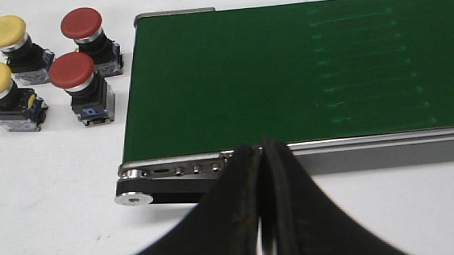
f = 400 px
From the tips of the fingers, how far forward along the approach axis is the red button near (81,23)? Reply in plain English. In the gripper's forward direction, the gap from the tips to the red button near (81,23) measures 277 millimeters.
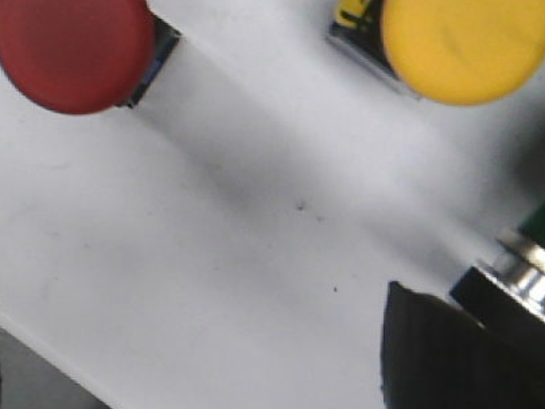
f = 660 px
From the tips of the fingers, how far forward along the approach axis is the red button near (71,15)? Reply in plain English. In the gripper's forward direction, the gap from the tips to the red button near (71,15) measures 62 millimeters.
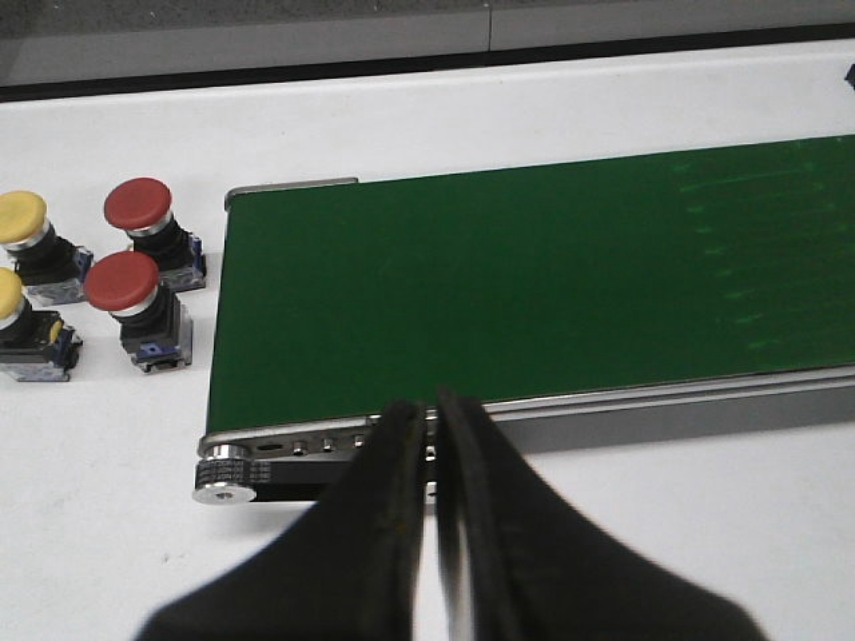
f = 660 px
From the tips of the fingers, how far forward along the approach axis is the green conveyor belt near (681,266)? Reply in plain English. In the gripper's forward direction, the gap from the tips to the green conveyor belt near (681,266) measures 233 millimeters.
